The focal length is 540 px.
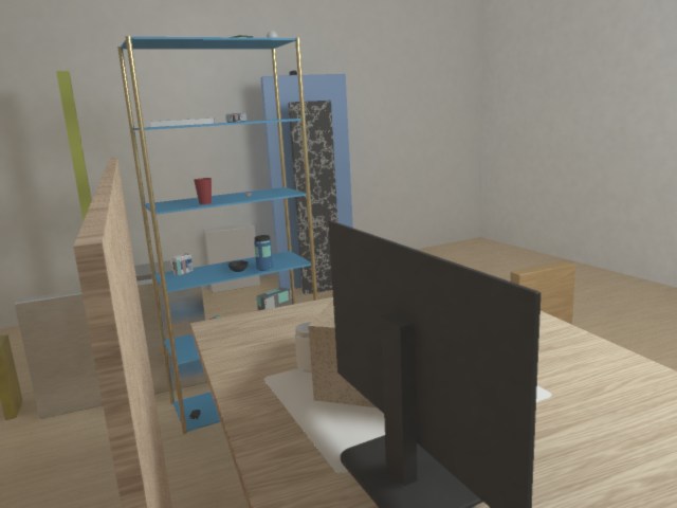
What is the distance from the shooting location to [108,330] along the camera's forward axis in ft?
1.39

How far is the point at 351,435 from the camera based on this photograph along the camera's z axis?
1.01m

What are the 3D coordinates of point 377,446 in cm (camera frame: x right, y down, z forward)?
(6.9, 34.2, 95.7)

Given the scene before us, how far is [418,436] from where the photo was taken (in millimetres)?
839

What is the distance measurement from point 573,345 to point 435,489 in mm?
668

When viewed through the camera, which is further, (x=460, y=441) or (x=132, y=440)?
(x=460, y=441)

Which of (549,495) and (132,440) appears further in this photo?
(549,495)

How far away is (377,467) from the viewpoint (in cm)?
90.0

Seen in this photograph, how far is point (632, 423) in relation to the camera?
3.278 ft

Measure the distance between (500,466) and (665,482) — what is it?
371 millimetres

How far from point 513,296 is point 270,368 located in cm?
81.8

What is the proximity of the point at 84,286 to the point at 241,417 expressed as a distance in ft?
2.46

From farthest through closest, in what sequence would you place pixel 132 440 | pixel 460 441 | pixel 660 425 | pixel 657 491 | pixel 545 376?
pixel 545 376, pixel 660 425, pixel 657 491, pixel 460 441, pixel 132 440

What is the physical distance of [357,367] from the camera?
3.285 ft

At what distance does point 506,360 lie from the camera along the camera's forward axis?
24.71 inches

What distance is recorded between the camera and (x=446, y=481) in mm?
857

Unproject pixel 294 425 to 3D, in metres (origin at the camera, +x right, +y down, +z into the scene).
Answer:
(-0.086, 0.337, 1.054)
